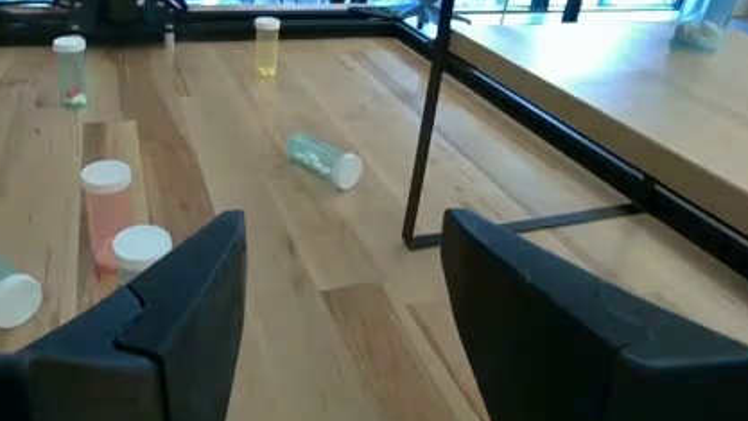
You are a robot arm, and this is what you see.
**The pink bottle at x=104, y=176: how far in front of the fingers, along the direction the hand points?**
~7.4 inches

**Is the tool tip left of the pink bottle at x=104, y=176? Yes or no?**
No

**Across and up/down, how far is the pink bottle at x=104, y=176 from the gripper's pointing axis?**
Left: 4.5 inches, down: 3.0 inches

